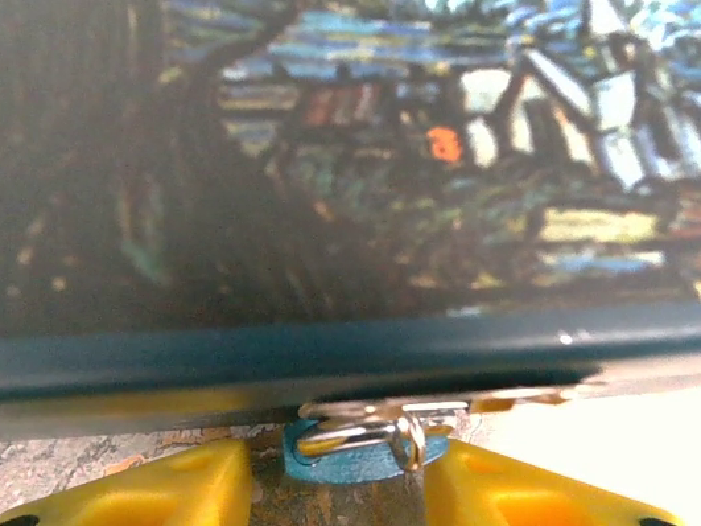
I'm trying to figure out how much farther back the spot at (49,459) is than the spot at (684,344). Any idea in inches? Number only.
1.5
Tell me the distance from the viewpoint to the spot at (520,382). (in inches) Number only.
2.3
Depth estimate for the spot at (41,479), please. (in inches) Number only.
3.5
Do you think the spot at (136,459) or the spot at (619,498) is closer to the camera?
spot at (619,498)
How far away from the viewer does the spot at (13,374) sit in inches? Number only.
1.8
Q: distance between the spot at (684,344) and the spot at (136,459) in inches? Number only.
3.4
